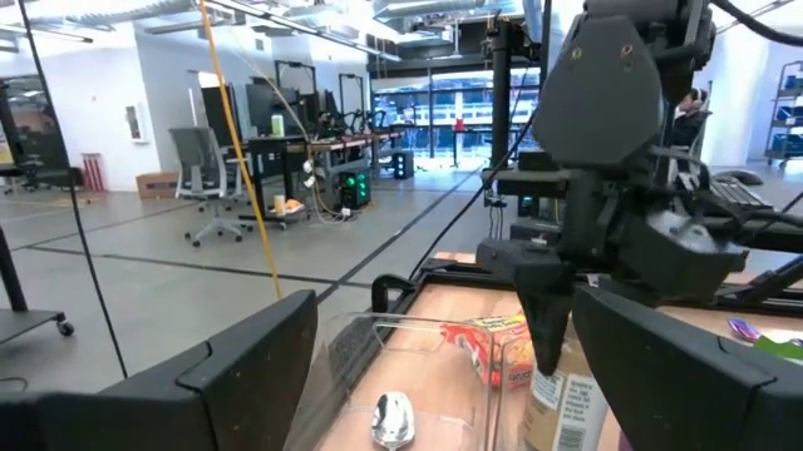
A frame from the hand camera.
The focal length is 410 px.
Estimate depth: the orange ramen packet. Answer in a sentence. The camera is separated from the orange ramen packet by 0.497 metres.
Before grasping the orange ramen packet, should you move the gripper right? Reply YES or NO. YES.
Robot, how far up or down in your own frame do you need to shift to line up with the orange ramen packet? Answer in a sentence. In the wrist camera image, the vertical offset of the orange ramen packet from the gripper's pointing line is 0.234 metres down.
